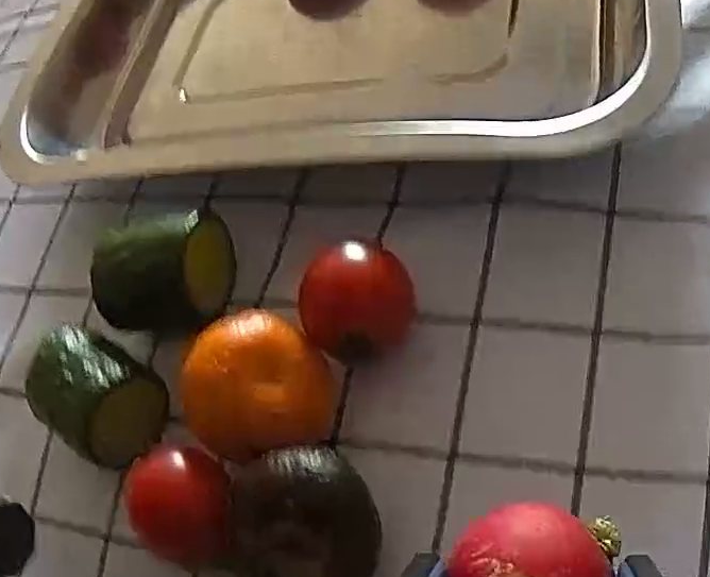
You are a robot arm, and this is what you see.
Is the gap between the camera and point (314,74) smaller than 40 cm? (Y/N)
Y.

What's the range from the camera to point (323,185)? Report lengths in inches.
10.8 in.

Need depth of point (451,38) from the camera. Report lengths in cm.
29.2 cm.

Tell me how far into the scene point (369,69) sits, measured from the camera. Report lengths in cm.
29.6 cm.

